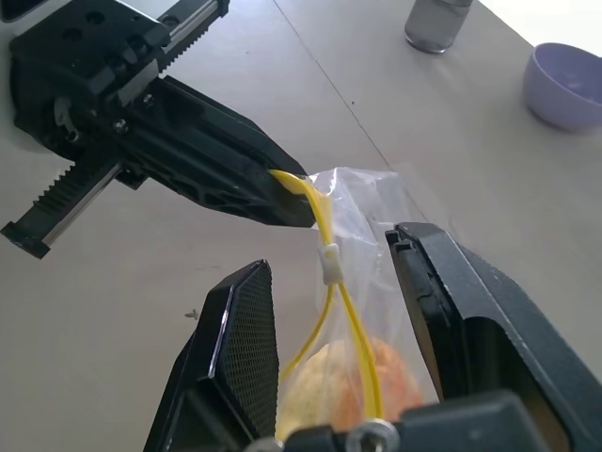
Input: What is the distance between the camera and the spot at (548, 45)?
Output: 486 millimetres
Input: What is the distance between the camera and the spot at (227, 43)?
Output: 424 millimetres
Input: What is the distance between the camera and the spot at (204, 138)?
Output: 120 millimetres
Input: What is the distance between the camera and the spot at (356, 71)?
Output: 449 millimetres
Input: What is the distance between the camera and the spot at (256, 431)?
Output: 69 millimetres
Input: What is the distance between the camera and the spot at (243, 162)?
Output: 120 millimetres
Input: How far away from the viewer does the spot at (106, 86) sit?
Output: 104 millimetres
